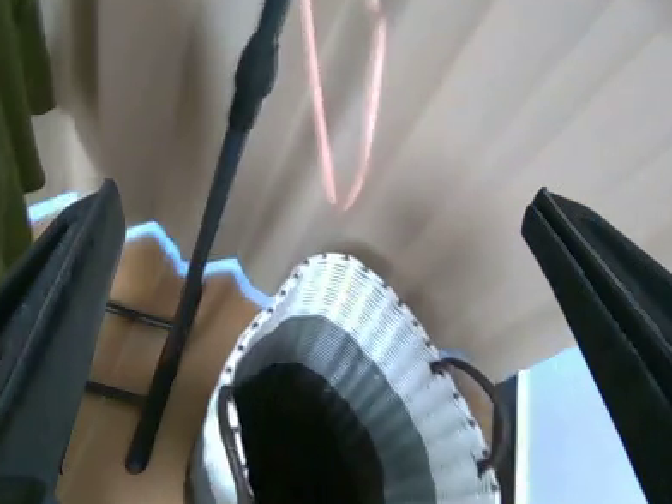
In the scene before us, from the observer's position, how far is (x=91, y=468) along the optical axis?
37.21 inches

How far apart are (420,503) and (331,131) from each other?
0.564m

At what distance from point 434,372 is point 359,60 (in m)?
0.431

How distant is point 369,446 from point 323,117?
0.564m

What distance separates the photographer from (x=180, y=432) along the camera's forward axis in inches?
40.14

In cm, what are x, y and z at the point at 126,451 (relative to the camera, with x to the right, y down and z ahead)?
(-37.3, 35.7, 97.5)

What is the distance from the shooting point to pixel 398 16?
0.622 meters

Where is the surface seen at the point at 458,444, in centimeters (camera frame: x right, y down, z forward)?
(16.5, 26.1, 77.9)

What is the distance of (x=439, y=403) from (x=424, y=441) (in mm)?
95

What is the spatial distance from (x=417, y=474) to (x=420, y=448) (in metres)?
0.043

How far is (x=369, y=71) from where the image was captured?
2.280 feet

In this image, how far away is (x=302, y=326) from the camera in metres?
0.892

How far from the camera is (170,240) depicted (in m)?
1.167

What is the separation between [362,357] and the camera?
91.5 centimetres

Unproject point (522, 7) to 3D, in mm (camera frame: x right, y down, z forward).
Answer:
(195, -256, 592)

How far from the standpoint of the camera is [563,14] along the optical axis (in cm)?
59.1

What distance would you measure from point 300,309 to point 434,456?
11.37 inches

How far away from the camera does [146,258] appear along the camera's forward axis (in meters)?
1.137
